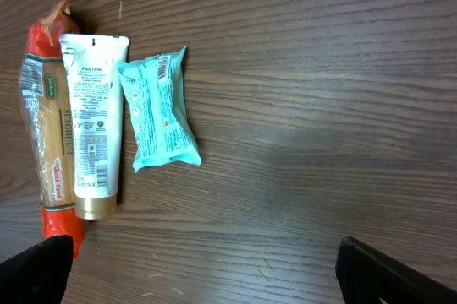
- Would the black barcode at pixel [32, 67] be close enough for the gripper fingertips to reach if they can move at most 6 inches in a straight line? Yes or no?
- no
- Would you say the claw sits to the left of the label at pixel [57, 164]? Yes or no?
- no
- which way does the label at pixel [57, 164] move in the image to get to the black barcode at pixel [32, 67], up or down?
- up
